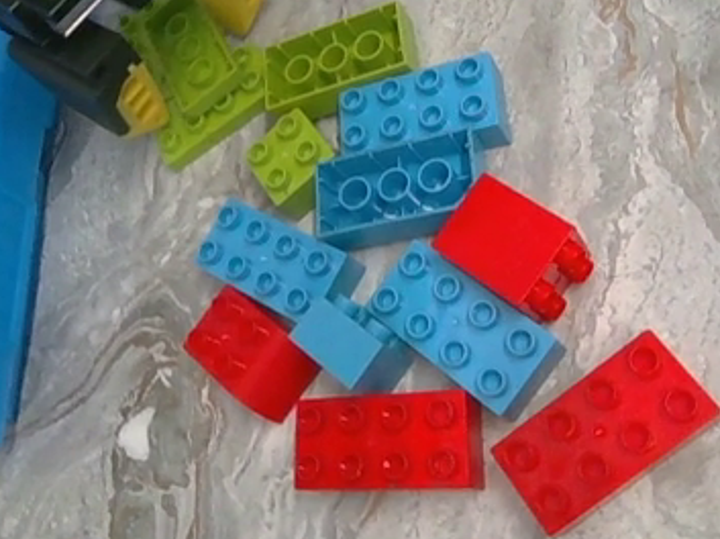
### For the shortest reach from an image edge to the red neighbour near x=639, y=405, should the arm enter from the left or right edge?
Right

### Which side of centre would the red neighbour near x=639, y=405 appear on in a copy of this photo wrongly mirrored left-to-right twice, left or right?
Right

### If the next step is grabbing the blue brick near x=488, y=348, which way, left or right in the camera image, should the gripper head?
Right

